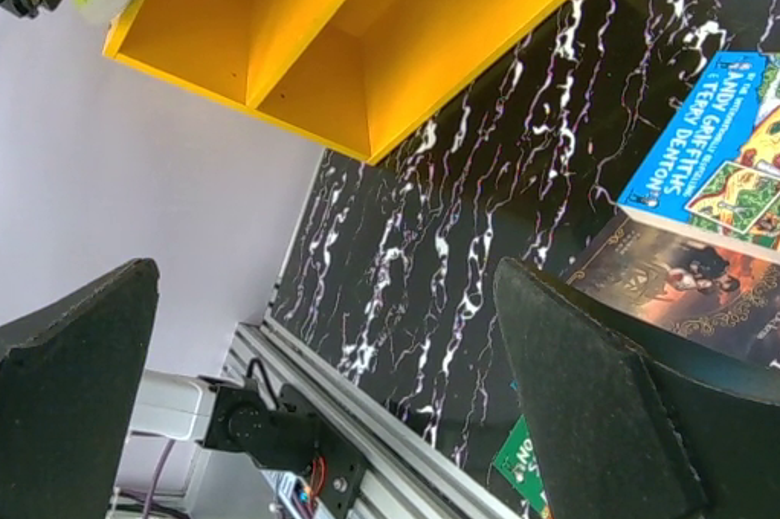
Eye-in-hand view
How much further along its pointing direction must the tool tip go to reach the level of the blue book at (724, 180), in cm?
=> 14.4 centimeters
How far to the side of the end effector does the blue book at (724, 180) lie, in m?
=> Right 0.232 meters
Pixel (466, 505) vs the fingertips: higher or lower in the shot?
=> Lower
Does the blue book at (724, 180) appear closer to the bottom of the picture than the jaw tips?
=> No
